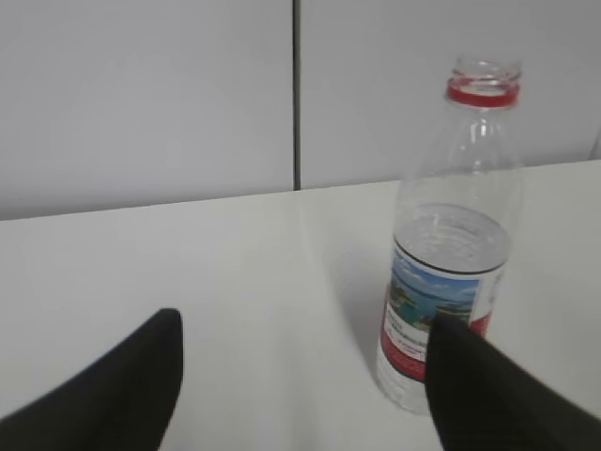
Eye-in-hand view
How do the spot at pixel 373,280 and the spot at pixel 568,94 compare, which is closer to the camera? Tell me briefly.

That's the spot at pixel 373,280.

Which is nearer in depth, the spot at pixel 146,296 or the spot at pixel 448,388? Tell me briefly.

Should be the spot at pixel 448,388.

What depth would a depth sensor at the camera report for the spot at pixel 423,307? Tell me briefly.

9.8 inches.

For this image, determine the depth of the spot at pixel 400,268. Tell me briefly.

It's 9.9 inches away.

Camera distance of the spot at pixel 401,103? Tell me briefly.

Estimated at 20.4 inches.

